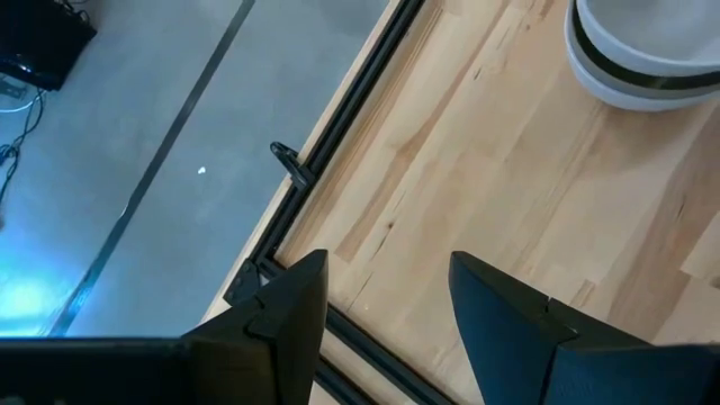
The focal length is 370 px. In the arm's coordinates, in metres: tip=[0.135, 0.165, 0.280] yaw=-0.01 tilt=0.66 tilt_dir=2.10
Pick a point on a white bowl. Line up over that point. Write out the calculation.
White bowl: pixel (656, 35)
Spot straight below the gripper: (478, 276)
Error right in the picture ≈ 0.172 m
Error up in the picture ≈ 0.211 m
Picture right, in the arm's axes = (cos(yaw), sin(yaw)) = (cos(-0.01), sin(-0.01)) = (1.000, -0.010)
Picture up, in the arm's axes = (-sin(yaw), cos(yaw)) = (0.010, 1.000)
Move = error right × picture right + error up × picture up = 0.172 × (1.000, -0.010) + 0.211 × (0.010, 1.000) = (0.174, 0.209) m
New position = tip + move = (0.135, 0.165) + (0.174, 0.209) = (0.309, 0.374) m
Distance to move = √(0.174² + 0.209²) = 0.272 m
Lined up already (within 0.02 m)? 0.272 ≥ 0.02, so no
